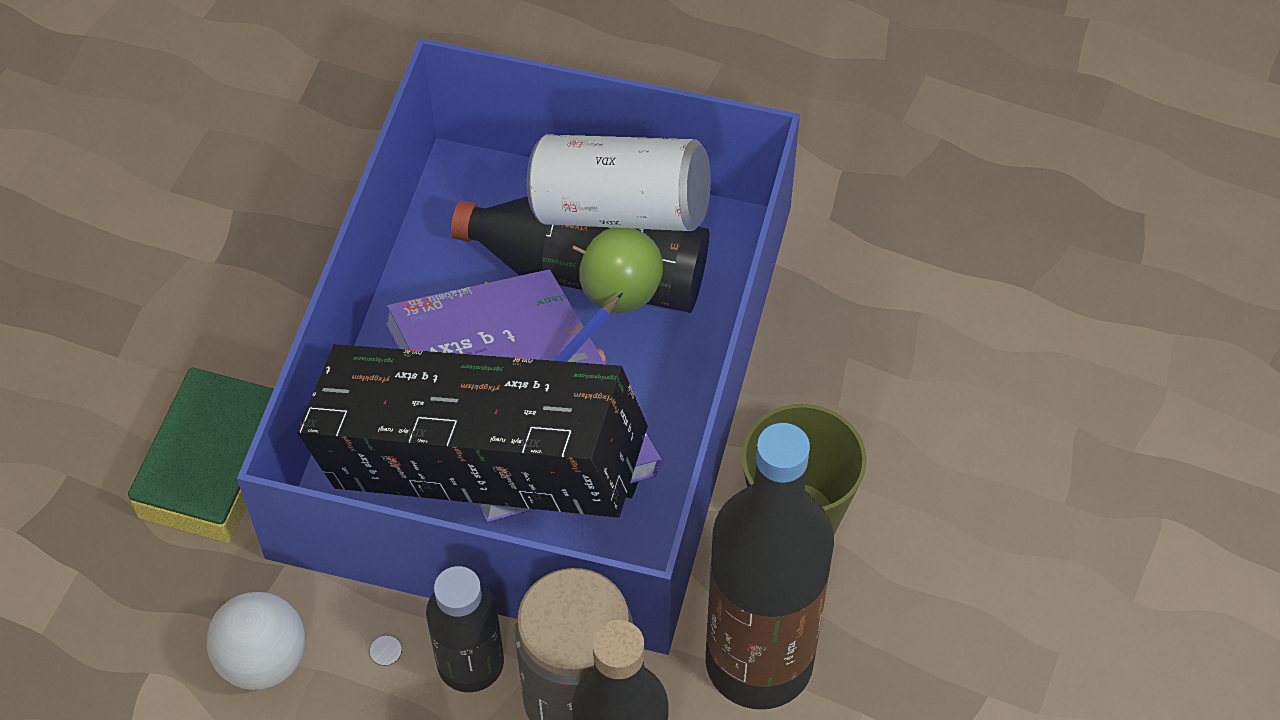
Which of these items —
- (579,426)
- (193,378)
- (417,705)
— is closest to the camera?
(579,426)

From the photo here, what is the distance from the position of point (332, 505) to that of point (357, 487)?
0.048 meters

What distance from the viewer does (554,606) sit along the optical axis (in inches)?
52.13

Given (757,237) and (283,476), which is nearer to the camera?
(283,476)

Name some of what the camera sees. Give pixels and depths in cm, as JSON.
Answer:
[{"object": "ball", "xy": [255, 640], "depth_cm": 138.6}, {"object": "sponge", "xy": [201, 456], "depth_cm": 149.3}]

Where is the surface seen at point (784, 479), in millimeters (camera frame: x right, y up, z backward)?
(84, -69, -1194)

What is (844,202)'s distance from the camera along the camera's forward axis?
165.6 cm

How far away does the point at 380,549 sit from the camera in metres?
1.423

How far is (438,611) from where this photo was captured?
1.357 meters

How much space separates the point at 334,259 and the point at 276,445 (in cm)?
14.2

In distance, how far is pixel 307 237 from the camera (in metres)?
1.639

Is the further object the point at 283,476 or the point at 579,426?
the point at 283,476

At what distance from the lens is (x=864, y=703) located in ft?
4.685

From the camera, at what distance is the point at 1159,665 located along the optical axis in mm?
1443

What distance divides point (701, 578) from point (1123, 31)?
630 mm

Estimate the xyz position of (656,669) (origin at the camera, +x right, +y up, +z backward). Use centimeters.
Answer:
(1.2, -21.6, -144.2)

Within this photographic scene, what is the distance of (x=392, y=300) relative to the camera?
5.261ft

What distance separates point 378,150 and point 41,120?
34.6 cm
